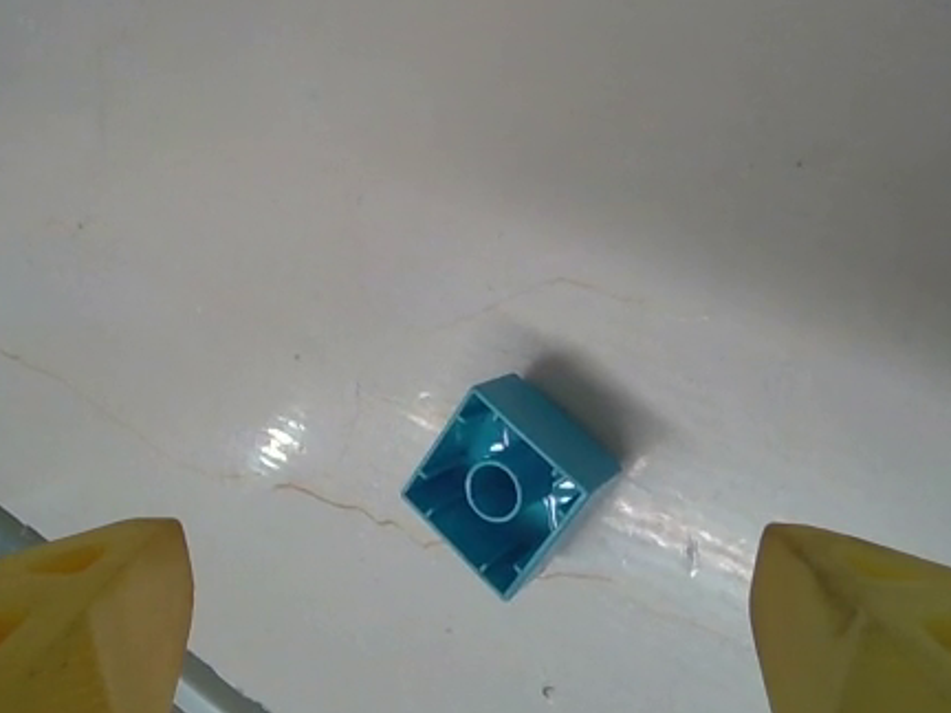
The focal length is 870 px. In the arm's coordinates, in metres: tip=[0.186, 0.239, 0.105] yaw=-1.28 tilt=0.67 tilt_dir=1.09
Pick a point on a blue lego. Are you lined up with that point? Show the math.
Blue lego: at (511, 474)
Spot straight below the gripper: (698, 415)
Offset right in the picture ~ -0.032 m
Offset up in the picture ~ -0.012 m
Picture right, in the arm's axes = (cos(yaw), sin(yaw)) = (cos(-1.28), sin(-1.28)) = (0.287, -0.958)
Picture up, in the arm's axes = (-sin(yaw), cos(yaw)) = (0.958, 0.287)
Move = offset right * picture right + offset up * picture up = -0.032 * (0.287, -0.958) + (-0.012) * (0.958, 0.287) = (-0.021, 0.027) m
New position = tip + move = (0.186, 0.239) + (-0.021, 0.027) = (0.165, 0.266) m
Distance to move = sqrt((-0.021)**2 + 0.027**2) = 0.034 m
Lined up (within 0.02 m)? 0.034 >= 0.02, so no
